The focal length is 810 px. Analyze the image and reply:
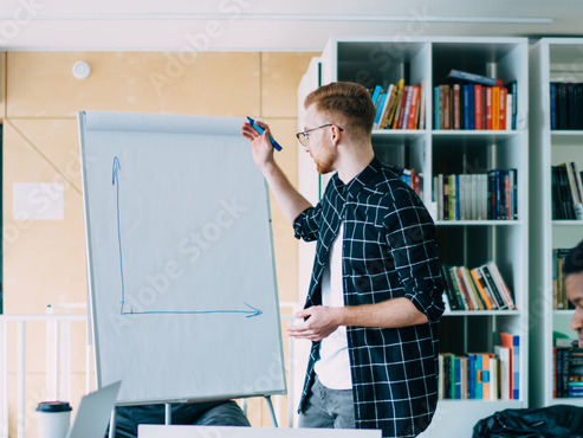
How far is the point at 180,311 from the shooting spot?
7.45 feet

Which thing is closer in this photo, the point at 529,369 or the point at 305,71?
the point at 529,369

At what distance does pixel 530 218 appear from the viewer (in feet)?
13.8

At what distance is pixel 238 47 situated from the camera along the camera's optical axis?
4.82 meters

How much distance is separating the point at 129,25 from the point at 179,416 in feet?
6.88

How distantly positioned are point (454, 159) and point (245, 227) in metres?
2.35

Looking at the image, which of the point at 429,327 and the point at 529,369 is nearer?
the point at 429,327

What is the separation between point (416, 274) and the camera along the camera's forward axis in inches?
80.1

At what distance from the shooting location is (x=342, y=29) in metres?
4.46

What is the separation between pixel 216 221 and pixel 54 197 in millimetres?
2693

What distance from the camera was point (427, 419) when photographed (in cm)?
215

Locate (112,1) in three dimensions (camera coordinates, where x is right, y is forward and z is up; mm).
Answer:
(-868, 3977, 1052)

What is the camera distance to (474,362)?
13.4 feet

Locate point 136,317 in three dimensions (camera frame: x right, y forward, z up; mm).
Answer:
(-430, 2220, -274)

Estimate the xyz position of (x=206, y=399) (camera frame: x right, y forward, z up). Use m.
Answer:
(-0.24, 2.25, -0.51)

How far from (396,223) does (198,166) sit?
69cm

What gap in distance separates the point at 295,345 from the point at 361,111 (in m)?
2.40

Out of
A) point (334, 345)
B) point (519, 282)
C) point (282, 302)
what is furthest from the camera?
point (282, 302)

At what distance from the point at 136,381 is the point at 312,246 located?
7.52ft

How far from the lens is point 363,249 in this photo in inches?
82.1

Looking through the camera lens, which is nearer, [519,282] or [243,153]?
[243,153]

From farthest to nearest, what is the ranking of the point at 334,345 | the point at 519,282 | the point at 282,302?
the point at 282,302, the point at 519,282, the point at 334,345

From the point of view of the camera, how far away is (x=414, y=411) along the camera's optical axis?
2102 millimetres
